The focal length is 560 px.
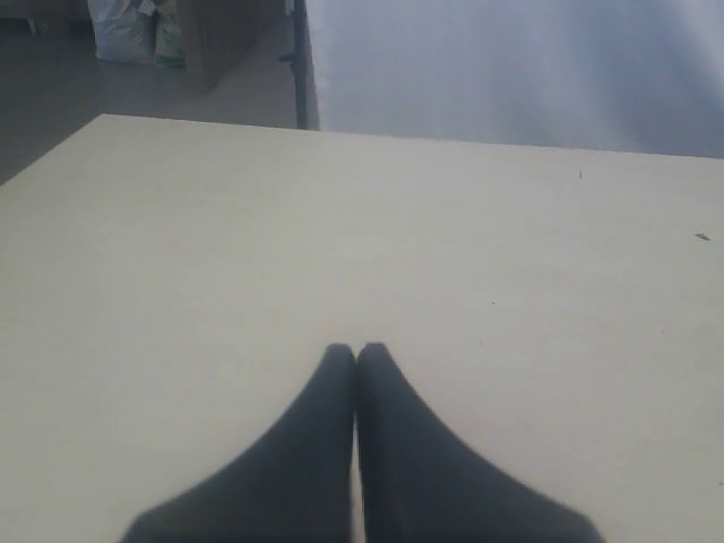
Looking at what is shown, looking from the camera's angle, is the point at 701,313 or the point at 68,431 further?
the point at 701,313

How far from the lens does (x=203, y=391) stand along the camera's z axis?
0.335 metres

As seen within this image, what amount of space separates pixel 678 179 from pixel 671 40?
383 millimetres

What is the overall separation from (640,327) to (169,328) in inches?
12.93

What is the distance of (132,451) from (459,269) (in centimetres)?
26.6

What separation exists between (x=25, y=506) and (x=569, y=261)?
1.319 ft

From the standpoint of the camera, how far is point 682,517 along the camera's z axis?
280 mm

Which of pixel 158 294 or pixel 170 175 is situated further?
pixel 170 175

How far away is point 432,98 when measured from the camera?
918 millimetres

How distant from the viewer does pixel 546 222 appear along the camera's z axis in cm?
51.3

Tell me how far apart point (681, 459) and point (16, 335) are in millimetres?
409

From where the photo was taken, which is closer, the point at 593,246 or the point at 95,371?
the point at 95,371

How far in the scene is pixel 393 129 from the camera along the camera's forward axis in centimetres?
93.8

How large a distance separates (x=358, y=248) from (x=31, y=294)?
0.245m

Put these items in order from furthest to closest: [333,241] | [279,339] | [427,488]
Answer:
1. [333,241]
2. [279,339]
3. [427,488]

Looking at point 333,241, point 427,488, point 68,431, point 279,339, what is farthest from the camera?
point 333,241

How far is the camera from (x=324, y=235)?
0.483 m

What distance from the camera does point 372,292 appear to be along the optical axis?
0.420 metres

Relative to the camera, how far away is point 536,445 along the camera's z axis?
0.312 metres

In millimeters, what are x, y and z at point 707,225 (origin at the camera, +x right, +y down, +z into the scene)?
(321, -19, 520)

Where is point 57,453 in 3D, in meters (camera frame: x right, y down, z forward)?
(-0.160, 0.109, 0.297)

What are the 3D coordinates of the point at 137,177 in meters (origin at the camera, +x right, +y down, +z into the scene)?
(-0.221, -0.069, 0.557)

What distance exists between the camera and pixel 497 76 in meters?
0.904
